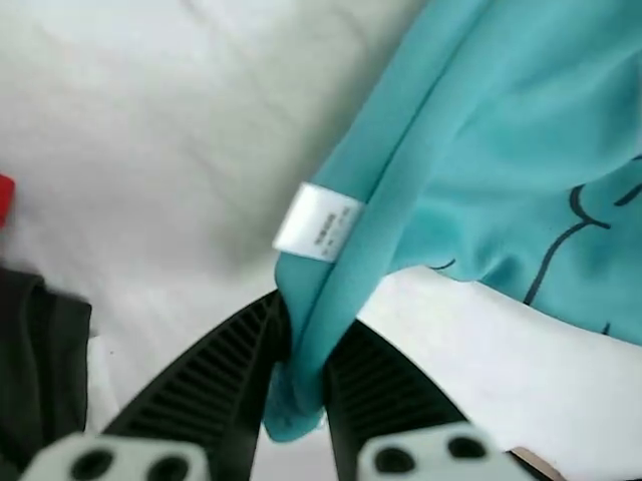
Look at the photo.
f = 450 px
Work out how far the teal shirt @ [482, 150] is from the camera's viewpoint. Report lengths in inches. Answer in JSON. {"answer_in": 5.2}
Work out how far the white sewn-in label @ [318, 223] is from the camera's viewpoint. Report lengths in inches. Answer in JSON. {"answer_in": 4.2}
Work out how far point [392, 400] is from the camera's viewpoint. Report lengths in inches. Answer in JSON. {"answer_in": 3.6}
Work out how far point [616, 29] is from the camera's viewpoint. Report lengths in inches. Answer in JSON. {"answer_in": 4.7}
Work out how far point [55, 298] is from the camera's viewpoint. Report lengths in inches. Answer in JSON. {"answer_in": 6.1}
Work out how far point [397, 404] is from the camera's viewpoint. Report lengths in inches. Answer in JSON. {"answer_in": 3.5}
